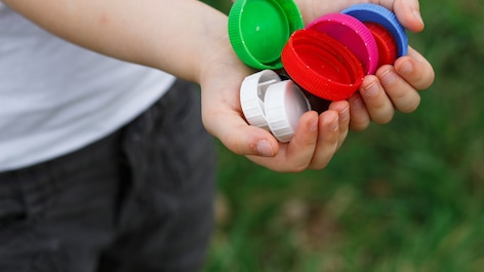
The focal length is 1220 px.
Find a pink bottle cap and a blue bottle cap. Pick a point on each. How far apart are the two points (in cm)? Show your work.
Pink bottle cap: pixel (350, 37), depth ≈ 56.1 cm
Blue bottle cap: pixel (381, 21), depth ≈ 56.4 cm
Gap in the image plane ≈ 1.7 cm
Depth gap = 56.4 − 56.1 = 0.3 cm
Distance = √(gap in the image plane² + depth gap²) = √(1.7² + 0.3²) = 1.7 cm
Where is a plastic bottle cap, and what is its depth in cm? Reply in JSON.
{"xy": [322, 65], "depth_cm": 57.6}
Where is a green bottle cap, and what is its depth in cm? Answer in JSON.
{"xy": [263, 26], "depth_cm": 57.7}
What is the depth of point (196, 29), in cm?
55.7
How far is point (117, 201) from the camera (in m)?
0.67
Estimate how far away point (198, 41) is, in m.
0.55
